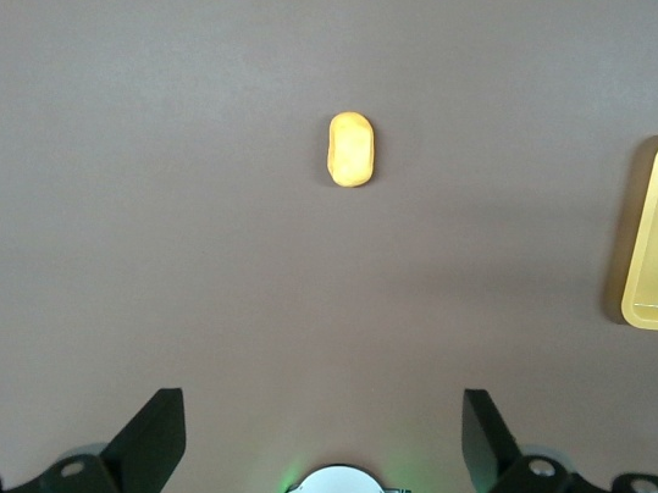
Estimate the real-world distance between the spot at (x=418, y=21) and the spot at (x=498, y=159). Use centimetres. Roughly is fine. 20 centimetres.
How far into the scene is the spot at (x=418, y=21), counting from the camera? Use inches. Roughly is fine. 23 inches.
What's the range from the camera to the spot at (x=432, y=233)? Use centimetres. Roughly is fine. 64 centimetres.
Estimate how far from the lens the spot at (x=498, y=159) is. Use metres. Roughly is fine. 0.61 metres.
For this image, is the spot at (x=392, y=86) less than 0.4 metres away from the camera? Nope.
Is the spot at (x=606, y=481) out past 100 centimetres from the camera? Nope.
